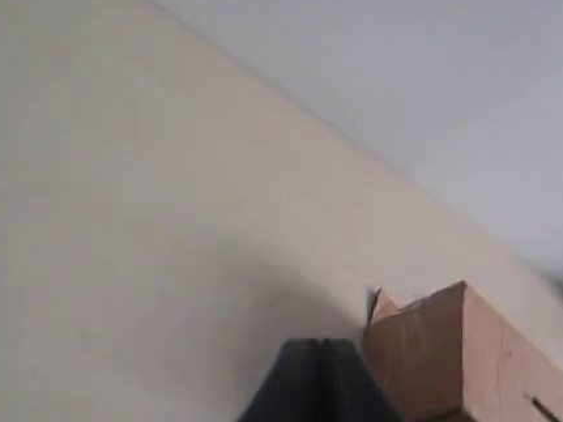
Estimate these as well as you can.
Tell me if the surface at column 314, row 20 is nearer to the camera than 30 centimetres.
Nope.

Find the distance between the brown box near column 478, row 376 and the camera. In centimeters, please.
Roughly 44.1 centimetres.

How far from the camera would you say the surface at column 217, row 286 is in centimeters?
Roughly 46.6 centimetres.

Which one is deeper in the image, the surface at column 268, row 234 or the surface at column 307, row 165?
The surface at column 307, row 165.

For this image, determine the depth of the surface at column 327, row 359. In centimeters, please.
Roughly 10.5 centimetres.

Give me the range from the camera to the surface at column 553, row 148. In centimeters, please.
Roughly 72.4 centimetres.

